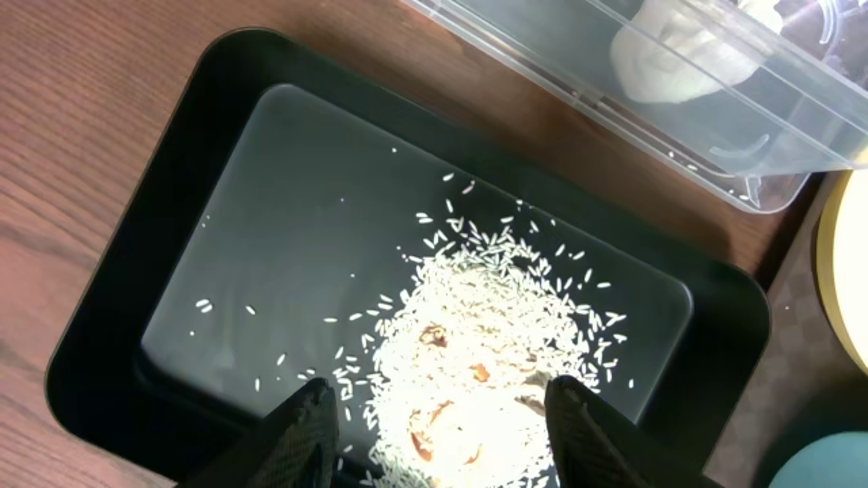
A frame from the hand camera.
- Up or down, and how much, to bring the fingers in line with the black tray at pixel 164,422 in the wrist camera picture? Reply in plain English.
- Approximately 0.095 m down.
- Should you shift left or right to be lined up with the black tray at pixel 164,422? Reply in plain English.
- For the black tray at pixel 164,422, it's left.
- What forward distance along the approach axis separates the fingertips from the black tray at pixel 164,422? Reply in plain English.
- Around 0.078 m forward.
